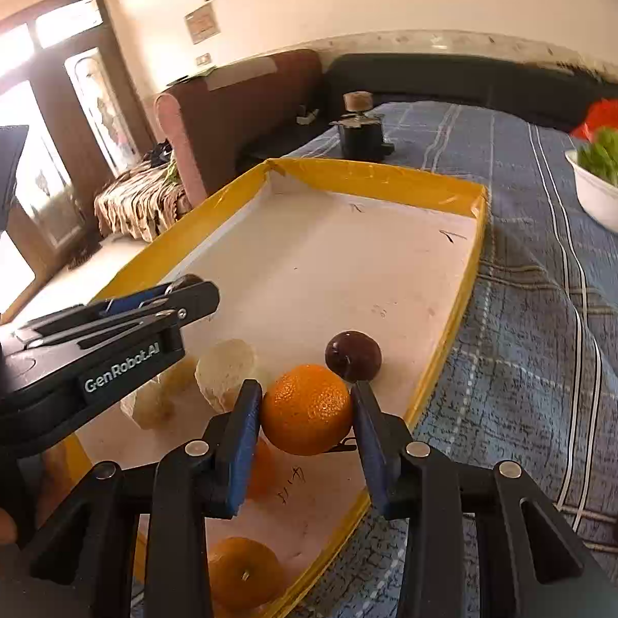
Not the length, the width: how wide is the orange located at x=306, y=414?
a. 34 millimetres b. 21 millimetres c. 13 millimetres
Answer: a. 34 millimetres
